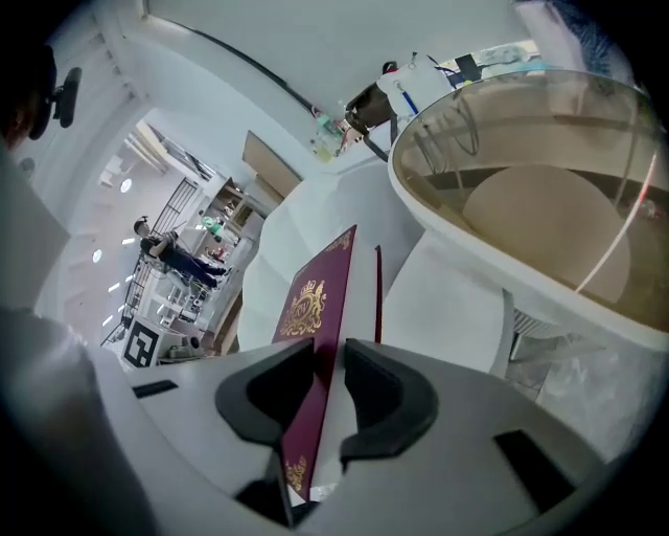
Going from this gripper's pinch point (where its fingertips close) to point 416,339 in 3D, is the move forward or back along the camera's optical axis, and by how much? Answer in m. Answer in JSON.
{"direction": "forward", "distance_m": 0.105}

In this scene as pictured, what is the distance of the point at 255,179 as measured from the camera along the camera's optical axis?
1.773 meters

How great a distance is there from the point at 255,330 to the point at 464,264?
72.3 centimetres

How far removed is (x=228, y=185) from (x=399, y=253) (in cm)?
231.1

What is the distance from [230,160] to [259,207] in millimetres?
757

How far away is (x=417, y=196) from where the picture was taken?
0.600ft

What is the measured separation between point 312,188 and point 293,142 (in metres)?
0.762

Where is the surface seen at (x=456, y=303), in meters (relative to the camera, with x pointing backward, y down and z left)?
(-0.175, 0.052, -0.164)

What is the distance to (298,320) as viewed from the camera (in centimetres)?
13.8

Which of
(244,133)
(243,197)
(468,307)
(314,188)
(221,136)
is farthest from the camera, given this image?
(243,197)

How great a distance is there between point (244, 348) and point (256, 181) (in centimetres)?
195.1

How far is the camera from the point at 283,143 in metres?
0.955

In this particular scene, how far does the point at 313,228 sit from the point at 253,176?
1.868 metres

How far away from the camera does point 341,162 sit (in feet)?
2.913

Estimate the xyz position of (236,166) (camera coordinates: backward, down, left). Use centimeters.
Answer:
(-172.6, -129.3, 127.4)

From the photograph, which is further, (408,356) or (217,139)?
(217,139)

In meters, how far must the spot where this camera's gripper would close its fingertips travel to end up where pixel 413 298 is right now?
0.190

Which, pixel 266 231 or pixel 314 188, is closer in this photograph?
pixel 314 188

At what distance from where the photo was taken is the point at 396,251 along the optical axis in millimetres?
289

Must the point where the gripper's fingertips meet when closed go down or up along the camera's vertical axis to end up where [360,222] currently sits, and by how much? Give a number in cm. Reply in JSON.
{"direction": "up", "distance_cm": 14.8}

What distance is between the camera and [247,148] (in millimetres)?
1196

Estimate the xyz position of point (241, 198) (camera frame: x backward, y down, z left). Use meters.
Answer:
(-1.871, -0.881, 1.215)

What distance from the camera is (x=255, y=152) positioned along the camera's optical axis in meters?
1.202

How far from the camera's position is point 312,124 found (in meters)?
0.857

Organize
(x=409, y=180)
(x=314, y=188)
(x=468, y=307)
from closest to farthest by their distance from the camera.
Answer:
1. (x=468, y=307)
2. (x=409, y=180)
3. (x=314, y=188)

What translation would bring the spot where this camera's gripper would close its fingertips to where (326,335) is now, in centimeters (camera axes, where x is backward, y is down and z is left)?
(-0.3, -0.1, -0.3)

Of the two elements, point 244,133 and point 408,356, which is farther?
point 244,133
